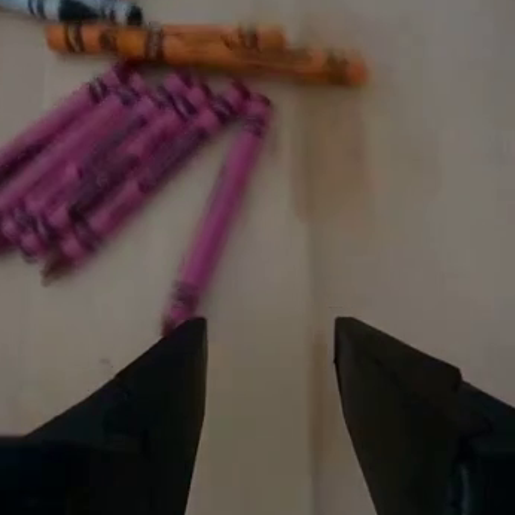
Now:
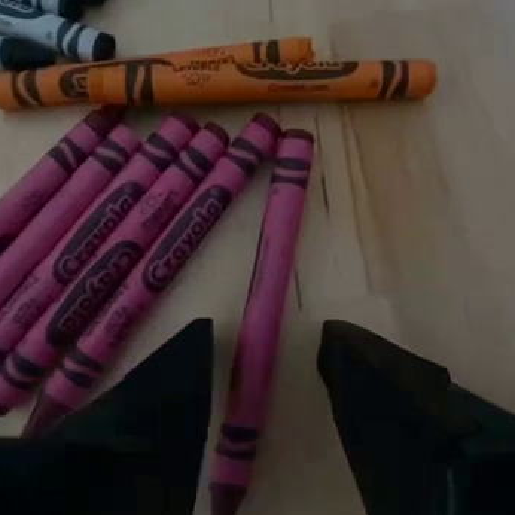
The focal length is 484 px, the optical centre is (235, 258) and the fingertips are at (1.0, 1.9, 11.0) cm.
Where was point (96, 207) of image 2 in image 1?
[112, 128]
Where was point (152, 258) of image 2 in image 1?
[147, 171]
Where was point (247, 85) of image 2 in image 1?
[231, 58]
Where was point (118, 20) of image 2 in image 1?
out of view
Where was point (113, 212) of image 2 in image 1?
[124, 134]
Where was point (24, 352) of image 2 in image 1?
[51, 221]
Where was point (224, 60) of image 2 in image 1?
[216, 36]
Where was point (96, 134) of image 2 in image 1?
[118, 79]
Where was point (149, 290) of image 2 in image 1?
[141, 193]
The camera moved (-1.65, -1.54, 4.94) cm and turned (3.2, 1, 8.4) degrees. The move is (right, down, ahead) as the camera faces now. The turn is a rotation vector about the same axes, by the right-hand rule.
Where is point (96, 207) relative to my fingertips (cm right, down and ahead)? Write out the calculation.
Match in image 1: (112, 128)
Lens distortion: small
Corrected for the turn = (112, 128) rotated by (-3.2, -1, -8.4) degrees = (89, 176)
Disparity in y = 176 − 207 = -31 px
Pixels from centre = 176 − 258 = -82 px
Depth = (focal length × move down − pixels from centre × move ahead) ÷ disparity = (484 × (-1.54) − (-82) × 4.94) ÷ (-31) = (-745.36 − (-405.08)) ÷ (-31) = -340.28 ÷ (-31) = 11.0 cm
Right of the camera = (x − centre x) × depth ÷ focal length = (96 − 235) × 11.0 ÷ 484 = -3.2 cm
Down from the camera = (y − centre y) × depth ÷ focal length = (207 − 258) × 11.0 ÷ 484 = -1.2 cm
From the fingertips = (right, down, depth) − fingertips = (-3.2, -1.2, 11.0) − (1.0, 1.9, 11.0) = (-4.2, -3.1, 0.0) cm
Between the fingers? no
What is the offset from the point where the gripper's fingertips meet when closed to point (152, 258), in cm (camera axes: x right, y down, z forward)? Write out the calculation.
Match in image 1: (147, 171)
Lens distortion: small
Corrected for the turn = (147, 171) rotated by (-3.2, -1, -8.4) degrees = (129, 213)
Disparity in y = 213 − 258 = -45 px
Pixels from centre = 213 − 258 = -45 px
Depth = (focal length × move down − pixels from centre × move ahead) ÷ disparity = (484 × (-1.54) − (-45) × 4.94) ÷ (-45) = (-745.36 − (-222.3)) ÷ (-45) = -523.06 ÷ (-45) = 11.6 cm
Right of the camera = (x − centre x) × depth ÷ focal length = (152 − 235) × 11.6 ÷ 484 = -2.0 cm
Down from the camera = (y − centre y) × depth ÷ focal length = (258 − 258) × 11.6 ÷ 484 = 0.0 cm
From the fingertips = (right, down, depth) − fingertips = (-2.0, 0.0, 11.6) − (1.0, 1.9, 11.0) = (-3.0, -1.9, 0.6) cm
Between the fingers? maybe
